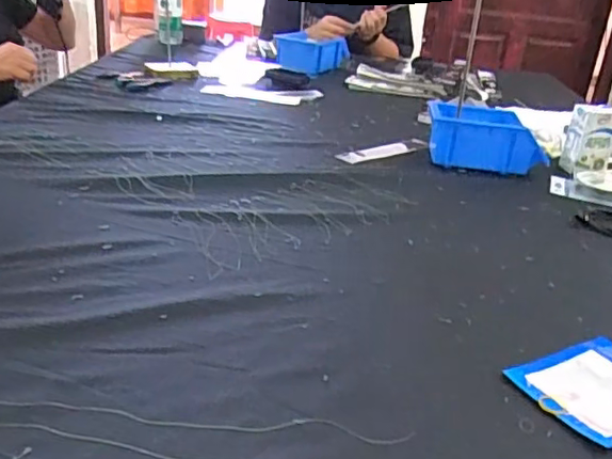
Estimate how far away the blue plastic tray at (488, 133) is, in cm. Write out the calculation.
Opposite edges: (428, 145), (549, 159)
True span ≈ 19.3 cm
Apparent span = √((549 − 428)² + (159 − 145)²) = 122 px
Focal length ≈ 630 px
Distance from the camera = focal length × true span ÷ apparent span = 630 × 19.3 ÷ 122 = 99.7 cm
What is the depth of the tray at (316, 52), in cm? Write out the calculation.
Opposite edges: (274, 43), (349, 55)
True span ≈ 18.9 cm
Apparent span = √((349 − 274)² + (55 − 43)²) = 76 px
Distance from the camera = focal length × true span ÷ apparent span = 630 × 18.9 ÷ 76 = 156.7 cm
